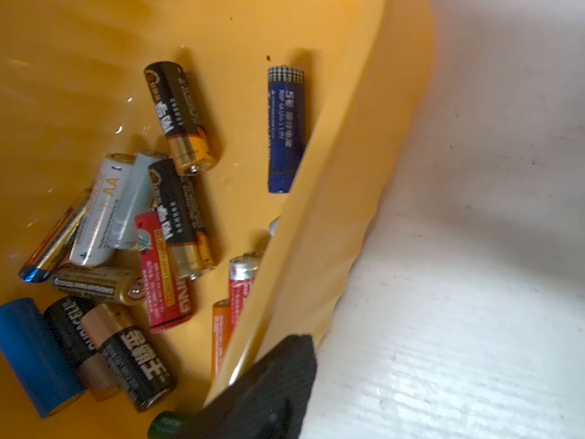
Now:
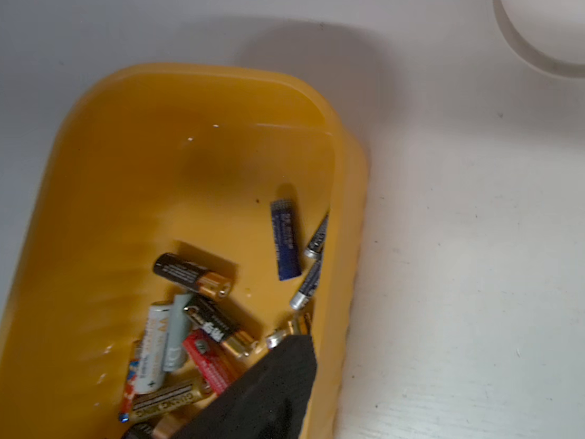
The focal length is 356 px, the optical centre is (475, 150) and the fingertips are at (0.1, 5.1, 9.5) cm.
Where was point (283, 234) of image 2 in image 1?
[279, 121]
